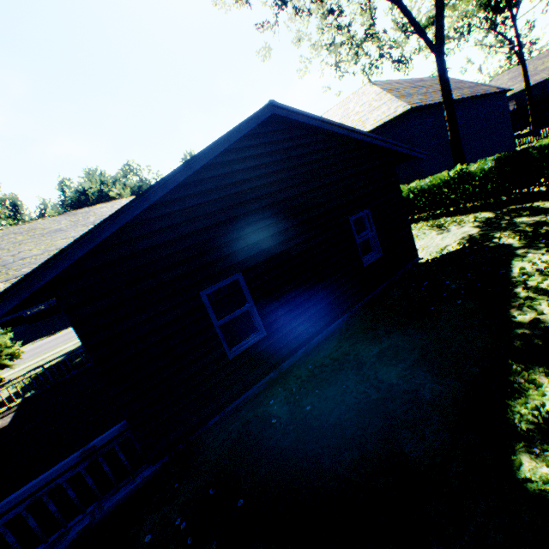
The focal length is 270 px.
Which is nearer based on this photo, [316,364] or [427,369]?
[427,369]

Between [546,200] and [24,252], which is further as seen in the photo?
[546,200]

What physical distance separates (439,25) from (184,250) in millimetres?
16614

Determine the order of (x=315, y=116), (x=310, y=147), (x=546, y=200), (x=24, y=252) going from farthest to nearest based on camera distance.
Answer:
(x=546, y=200) → (x=310, y=147) → (x=315, y=116) → (x=24, y=252)

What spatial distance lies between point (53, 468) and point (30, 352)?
3501 cm

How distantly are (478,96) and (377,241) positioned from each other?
2398cm

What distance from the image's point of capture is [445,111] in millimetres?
14414

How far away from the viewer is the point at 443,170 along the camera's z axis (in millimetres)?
20188

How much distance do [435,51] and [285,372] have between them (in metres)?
17.0

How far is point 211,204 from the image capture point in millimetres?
5766

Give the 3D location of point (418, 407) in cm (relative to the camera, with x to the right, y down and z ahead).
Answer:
(195, 180, 372)

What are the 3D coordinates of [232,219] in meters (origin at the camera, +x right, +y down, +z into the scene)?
(-0.91, -1.22, 6.04)

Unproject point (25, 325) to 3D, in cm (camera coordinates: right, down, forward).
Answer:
(-3813, 781, 4200)

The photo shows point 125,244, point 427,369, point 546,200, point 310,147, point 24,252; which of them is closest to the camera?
point 427,369

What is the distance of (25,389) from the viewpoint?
1673cm

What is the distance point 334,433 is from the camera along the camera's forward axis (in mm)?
3754

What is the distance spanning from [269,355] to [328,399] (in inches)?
85.9

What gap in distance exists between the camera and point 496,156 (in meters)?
11.1

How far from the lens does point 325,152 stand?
7.72m

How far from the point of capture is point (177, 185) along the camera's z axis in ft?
17.7

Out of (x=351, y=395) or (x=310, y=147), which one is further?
(x=310, y=147)

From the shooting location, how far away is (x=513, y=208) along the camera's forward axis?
33.6ft

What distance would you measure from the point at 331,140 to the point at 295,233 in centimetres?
313
